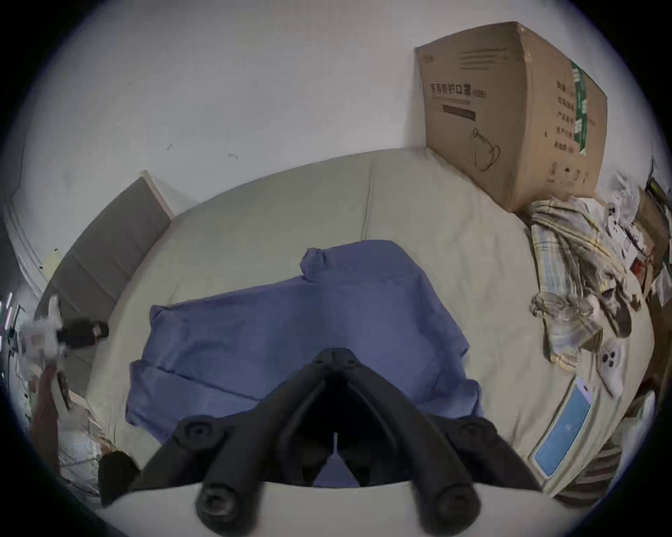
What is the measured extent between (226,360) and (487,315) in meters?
0.415

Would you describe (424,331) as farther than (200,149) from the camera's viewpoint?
No

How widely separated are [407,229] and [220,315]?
41.5 centimetres

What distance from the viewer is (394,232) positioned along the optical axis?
391 mm

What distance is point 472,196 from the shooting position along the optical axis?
431 mm

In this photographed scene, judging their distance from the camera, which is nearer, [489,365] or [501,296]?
[489,365]

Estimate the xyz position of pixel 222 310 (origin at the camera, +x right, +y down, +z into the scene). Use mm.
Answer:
(-223, 83, 345)

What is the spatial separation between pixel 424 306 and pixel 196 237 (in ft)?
2.482

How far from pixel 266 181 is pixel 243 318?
2.313ft

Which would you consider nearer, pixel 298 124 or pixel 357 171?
pixel 357 171

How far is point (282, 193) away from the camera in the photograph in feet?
2.145

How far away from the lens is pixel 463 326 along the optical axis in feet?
0.775

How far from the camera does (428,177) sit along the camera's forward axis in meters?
0.534

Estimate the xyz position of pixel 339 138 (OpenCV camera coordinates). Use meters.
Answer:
(0.016, -0.583, 0.770)

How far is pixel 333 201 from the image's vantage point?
0.527 m

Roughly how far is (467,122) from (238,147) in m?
0.940

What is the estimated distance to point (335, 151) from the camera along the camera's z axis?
813mm

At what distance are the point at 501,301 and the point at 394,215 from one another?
0.939ft

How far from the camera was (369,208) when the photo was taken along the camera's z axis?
46.8cm

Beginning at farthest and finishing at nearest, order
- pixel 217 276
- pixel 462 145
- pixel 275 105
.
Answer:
1. pixel 275 105
2. pixel 462 145
3. pixel 217 276

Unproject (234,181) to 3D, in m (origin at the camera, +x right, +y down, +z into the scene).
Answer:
(-0.524, -0.453, 0.878)

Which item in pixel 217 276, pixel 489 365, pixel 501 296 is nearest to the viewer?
pixel 489 365

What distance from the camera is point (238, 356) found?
27.6 centimetres
